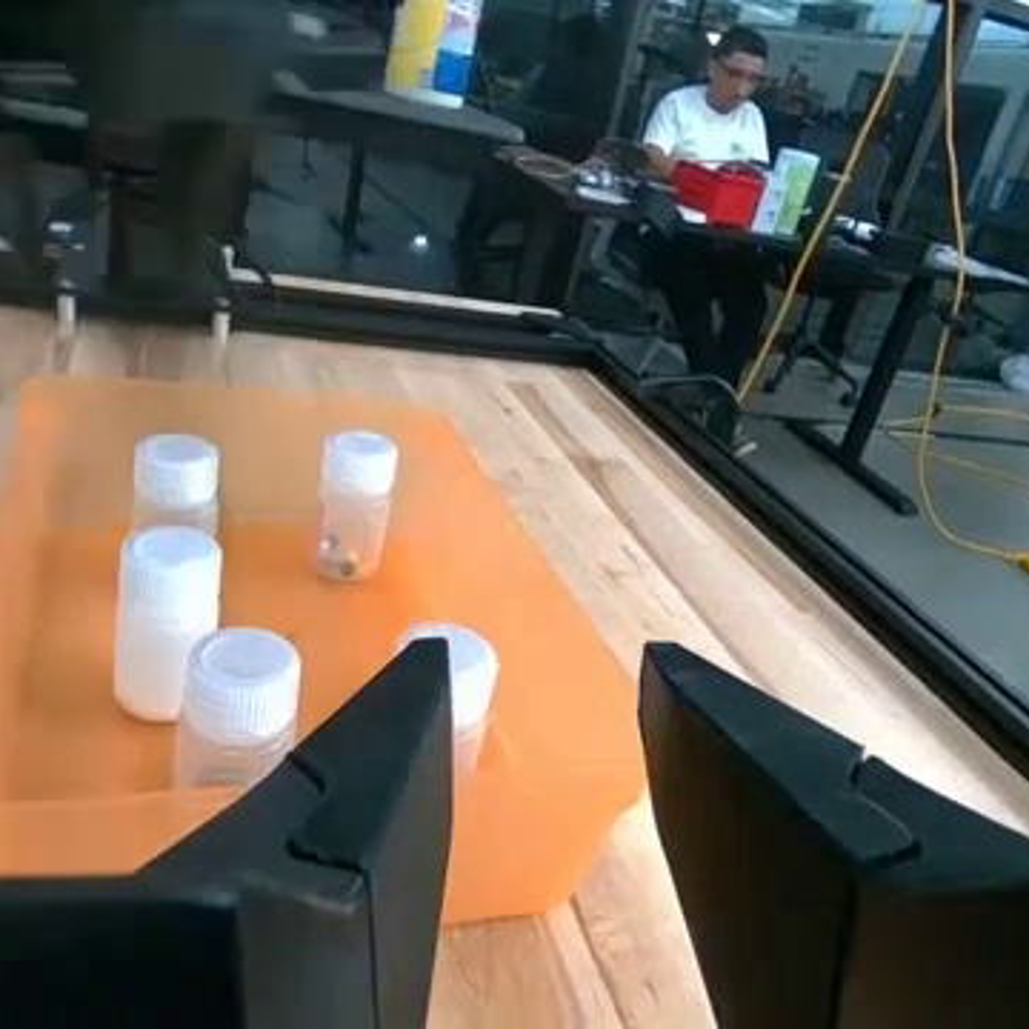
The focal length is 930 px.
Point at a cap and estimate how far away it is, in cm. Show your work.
Pixel: (241, 698)
Endpoints: (240, 630), (240, 744)
Size in pixels = 744 - 630 = 114 px
Actual size: about 3.3 cm
Depth = focal length * actual size / size in pixels = 930 * 3.3 / 114 = 26.9 cm
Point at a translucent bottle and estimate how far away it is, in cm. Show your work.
Pixel: (355, 455)
Endpoints: (349, 577), (363, 432)
Size in pixels = sqrt((363 - 349)^2 + (577 - 432)^2) = 146 px
Actual size: about 6.6 cm
Depth = focal length * actual size / size in pixels = 930 * 6.6 / 146 = 42.0 cm
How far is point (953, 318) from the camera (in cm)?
314.3
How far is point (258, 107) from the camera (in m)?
0.28
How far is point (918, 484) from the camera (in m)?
3.17
